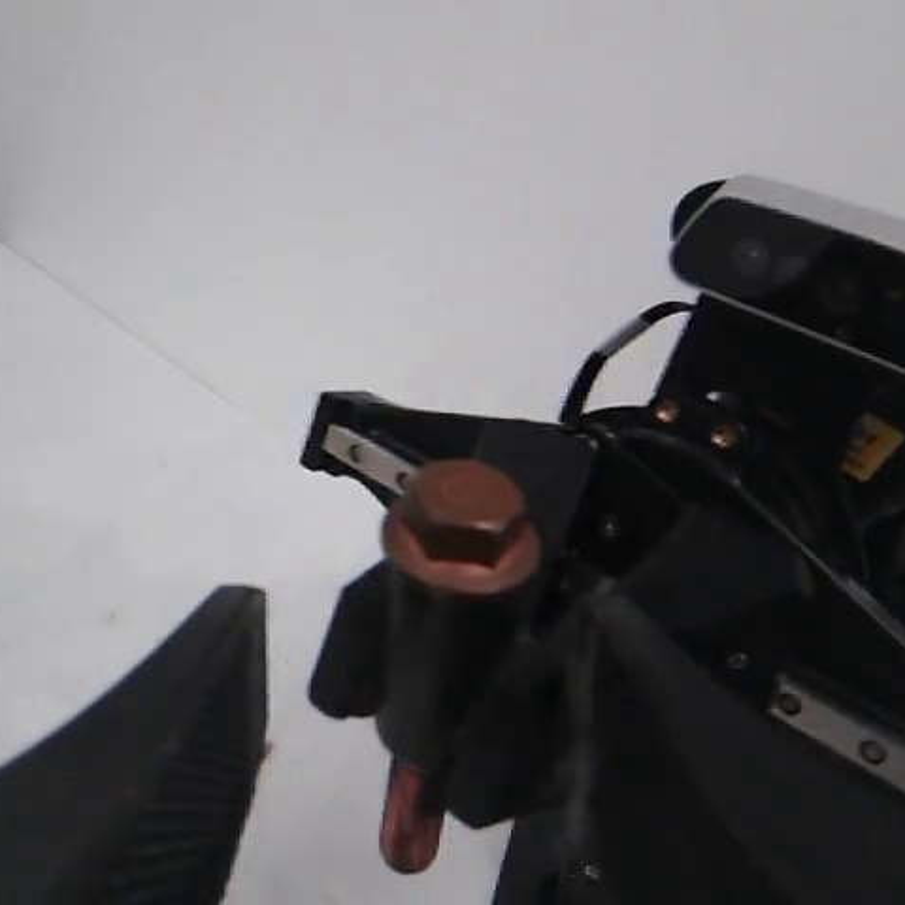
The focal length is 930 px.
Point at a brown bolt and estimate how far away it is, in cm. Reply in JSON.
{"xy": [460, 536], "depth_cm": 11.7}
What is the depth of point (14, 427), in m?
0.619
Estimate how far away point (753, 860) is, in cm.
6.7
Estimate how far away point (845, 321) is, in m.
0.191
